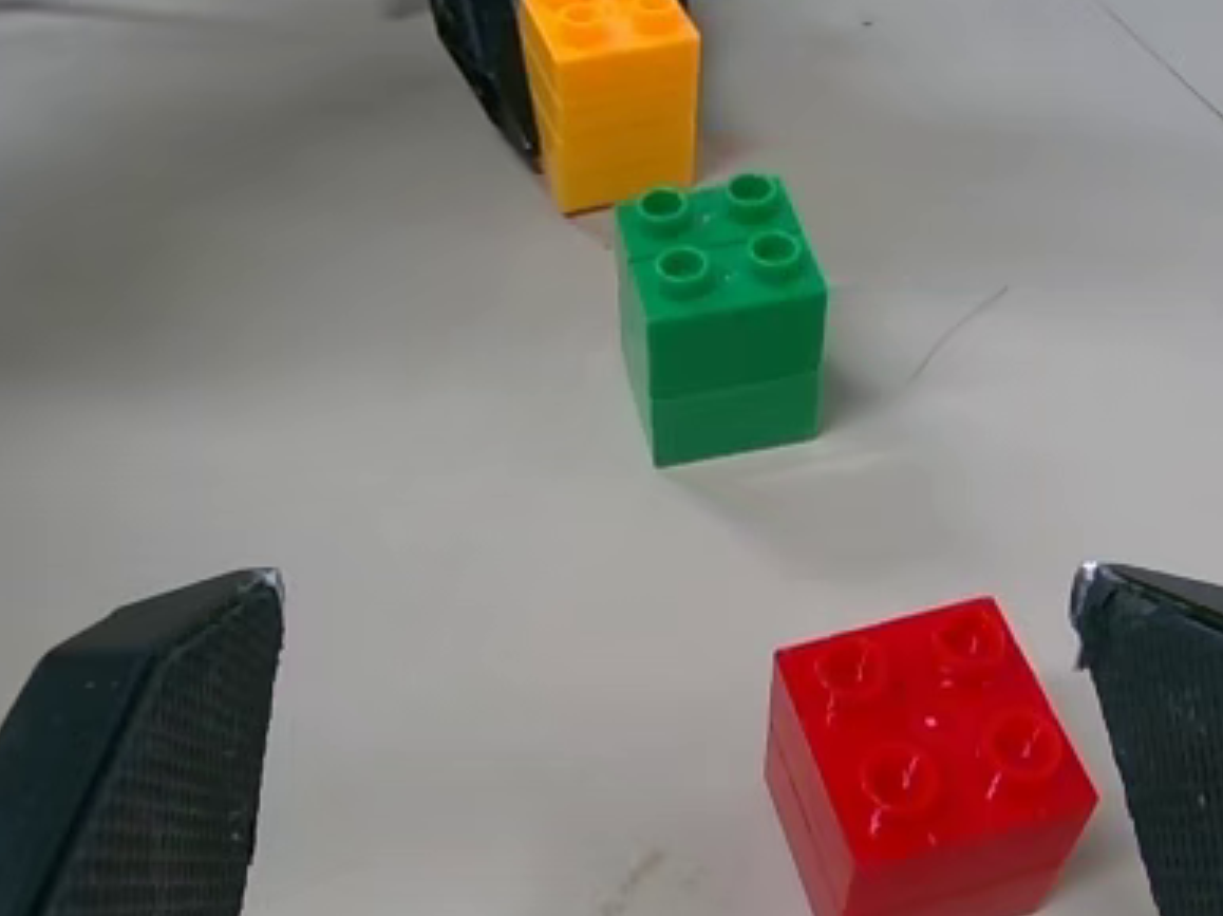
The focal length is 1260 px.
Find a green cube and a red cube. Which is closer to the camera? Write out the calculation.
Green cube: at (720, 280), depth ≈ 20.2 cm
Red cube: at (933, 787), depth ≈ 14.1 cm
Compare the depths: 14.1 < 20.2
Closer: red cube
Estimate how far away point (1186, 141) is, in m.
0.27
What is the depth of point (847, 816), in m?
0.14
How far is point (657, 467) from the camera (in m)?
0.22
